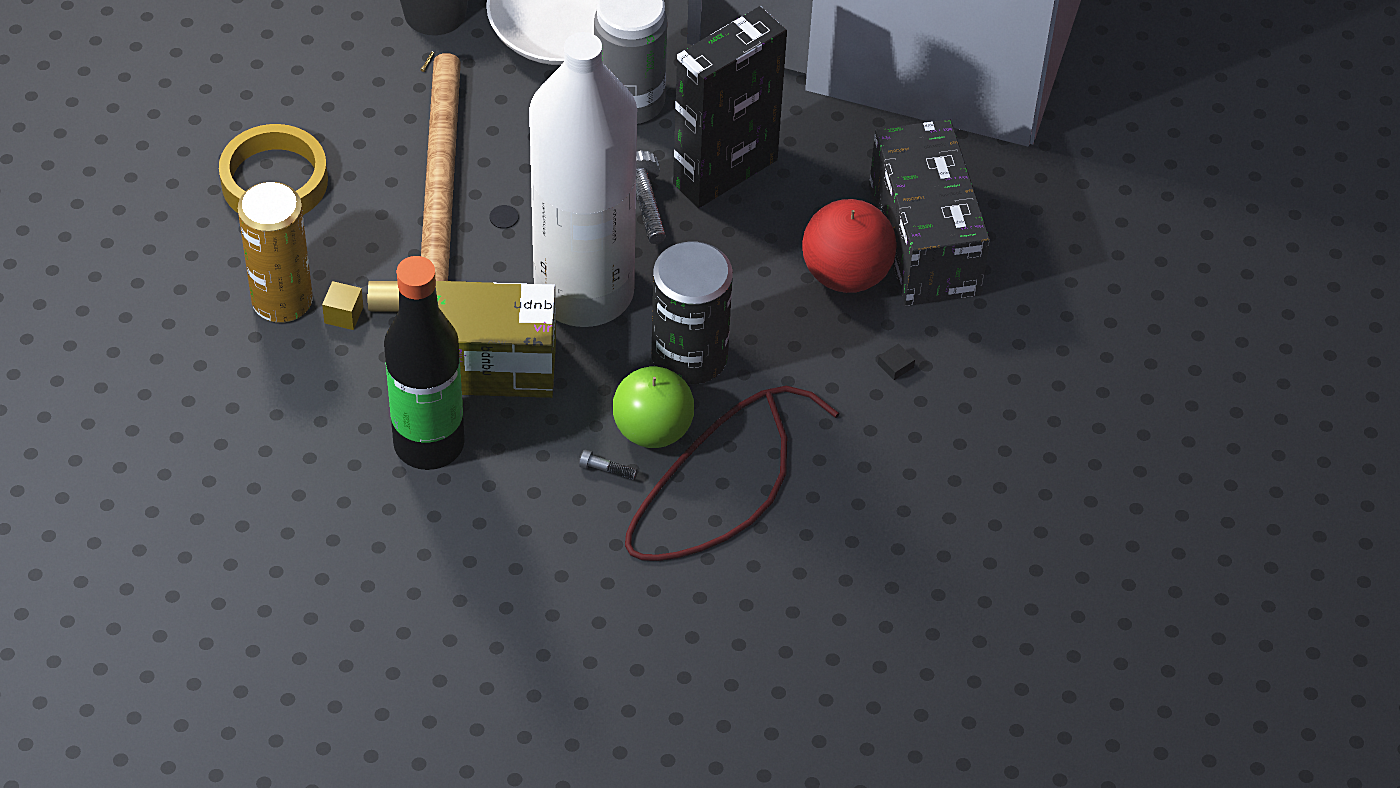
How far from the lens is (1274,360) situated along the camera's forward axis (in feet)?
8.709

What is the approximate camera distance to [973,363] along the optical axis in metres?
2.644

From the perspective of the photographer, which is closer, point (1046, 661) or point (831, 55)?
point (1046, 661)

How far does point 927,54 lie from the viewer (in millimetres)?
2735

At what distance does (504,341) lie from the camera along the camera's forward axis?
2549 mm

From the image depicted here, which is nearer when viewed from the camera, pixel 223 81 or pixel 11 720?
pixel 11 720

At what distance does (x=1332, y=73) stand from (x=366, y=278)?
92.1 cm

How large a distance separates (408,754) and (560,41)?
76.0 cm

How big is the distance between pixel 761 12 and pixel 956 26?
7.13 inches

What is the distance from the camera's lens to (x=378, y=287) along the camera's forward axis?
2.641m

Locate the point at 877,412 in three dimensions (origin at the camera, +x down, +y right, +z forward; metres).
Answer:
(0.016, 0.151, 2.610)

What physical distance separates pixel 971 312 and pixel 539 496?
422mm

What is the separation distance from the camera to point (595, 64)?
7.974 ft

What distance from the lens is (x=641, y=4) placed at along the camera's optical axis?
270.4 cm

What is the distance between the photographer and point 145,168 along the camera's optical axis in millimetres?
2746

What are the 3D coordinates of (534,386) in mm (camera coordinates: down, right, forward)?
(-6, -140, 2596)
